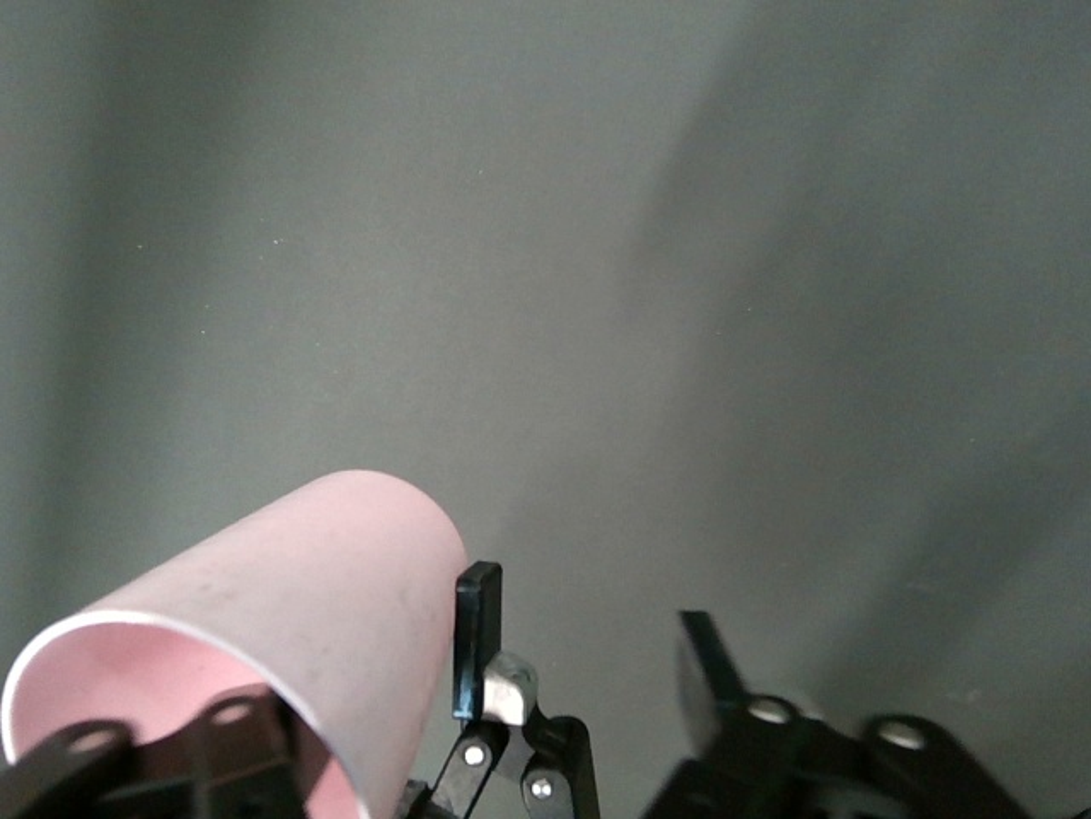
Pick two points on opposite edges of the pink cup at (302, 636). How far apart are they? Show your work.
Physical span ≈ 7.2 cm
Opposite edges: (101, 599), (441, 663)
Span in pixels = √((441 − 101)² + (663 − 599)²) = 346 px
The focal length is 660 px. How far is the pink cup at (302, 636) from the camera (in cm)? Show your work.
Depth = focal length × physical span / span in pixels = 660 × 7.2 / 346 = 13.7 cm
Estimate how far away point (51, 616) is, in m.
0.648
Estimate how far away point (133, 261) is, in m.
0.495
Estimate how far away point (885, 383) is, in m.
0.492
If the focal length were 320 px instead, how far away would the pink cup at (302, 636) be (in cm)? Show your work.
Depth = focal length × physical span / span in pixels = 320 × 7.2 / 346 = 6.7 cm
